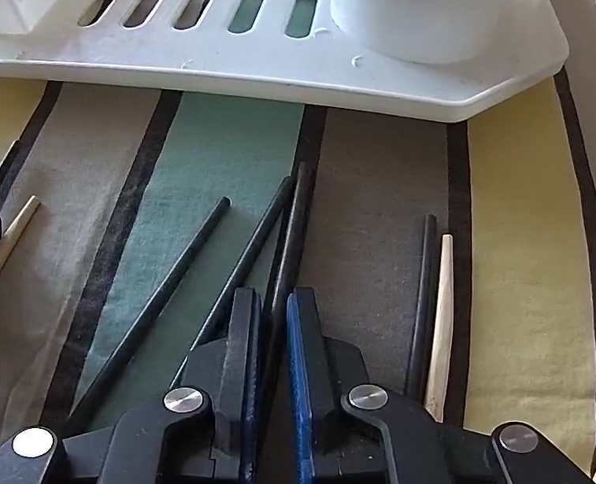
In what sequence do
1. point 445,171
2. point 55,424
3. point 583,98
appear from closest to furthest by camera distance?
point 55,424 < point 445,171 < point 583,98

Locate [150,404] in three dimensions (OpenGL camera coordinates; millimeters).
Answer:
(-25, -29, -79)

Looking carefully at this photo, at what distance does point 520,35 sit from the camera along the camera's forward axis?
6.42 inches

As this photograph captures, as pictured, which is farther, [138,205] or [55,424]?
[138,205]

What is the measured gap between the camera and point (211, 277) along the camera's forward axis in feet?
0.445

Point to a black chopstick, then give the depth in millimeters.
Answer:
[294,232], 143 millimeters

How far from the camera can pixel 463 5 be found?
139mm

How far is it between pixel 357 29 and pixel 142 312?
4.73 inches

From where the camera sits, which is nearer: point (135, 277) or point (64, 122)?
point (135, 277)

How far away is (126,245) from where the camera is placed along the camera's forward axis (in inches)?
5.48

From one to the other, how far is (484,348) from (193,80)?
0.123m

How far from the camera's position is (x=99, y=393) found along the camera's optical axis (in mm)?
118

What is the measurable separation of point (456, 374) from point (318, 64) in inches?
4.32

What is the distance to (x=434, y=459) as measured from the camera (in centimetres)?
6.7

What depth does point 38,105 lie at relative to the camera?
0.164m

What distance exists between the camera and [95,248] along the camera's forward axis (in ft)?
0.453

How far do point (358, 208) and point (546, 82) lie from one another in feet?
0.357

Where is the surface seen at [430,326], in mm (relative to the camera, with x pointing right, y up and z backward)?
(37, -24, -131)
